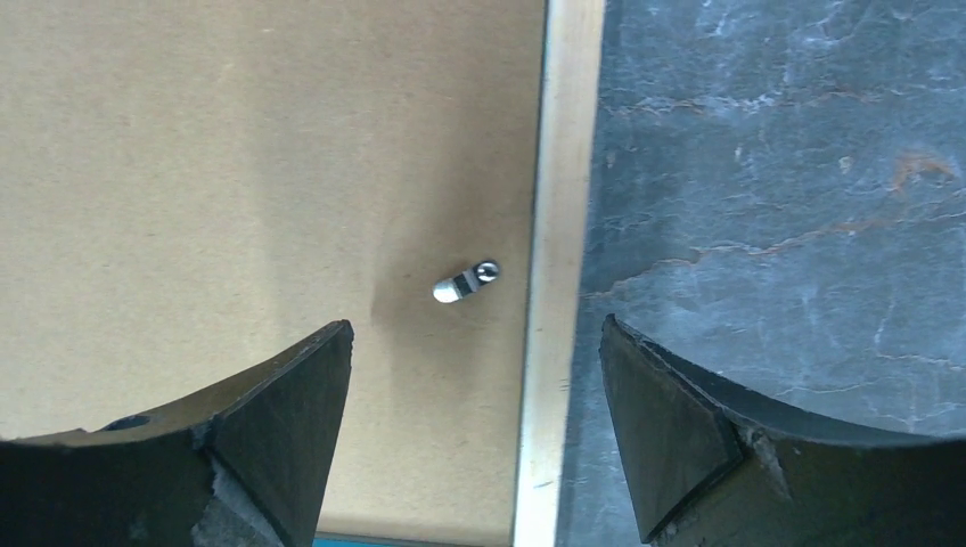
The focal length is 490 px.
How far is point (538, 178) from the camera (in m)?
0.153
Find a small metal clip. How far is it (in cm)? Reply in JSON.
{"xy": [457, 287], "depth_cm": 16.3}
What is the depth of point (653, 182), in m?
0.158
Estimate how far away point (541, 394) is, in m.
0.166
